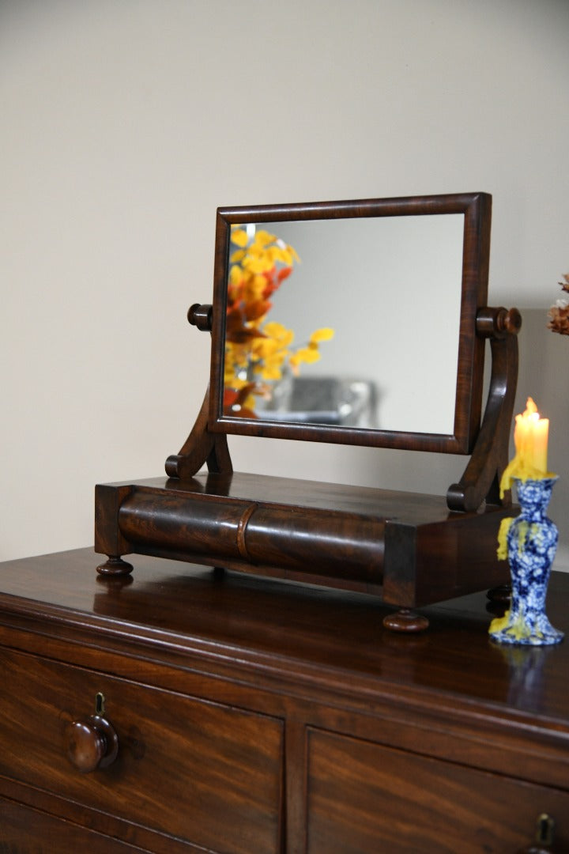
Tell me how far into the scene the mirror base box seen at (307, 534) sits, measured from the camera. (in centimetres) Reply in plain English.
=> In camera coordinates, the mirror base box seen at (307, 534) has a depth of 179.6 cm.
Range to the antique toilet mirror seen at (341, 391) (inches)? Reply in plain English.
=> Looking through the camera, the antique toilet mirror seen at (341, 391) is about 76.1 in away.
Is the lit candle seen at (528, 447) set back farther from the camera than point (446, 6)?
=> nope
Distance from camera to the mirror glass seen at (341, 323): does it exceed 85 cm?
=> yep
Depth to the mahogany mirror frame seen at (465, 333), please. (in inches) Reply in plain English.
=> From where the picture was taken, the mahogany mirror frame seen at (465, 333) is about 71.9 in away.
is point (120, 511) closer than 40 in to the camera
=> nope
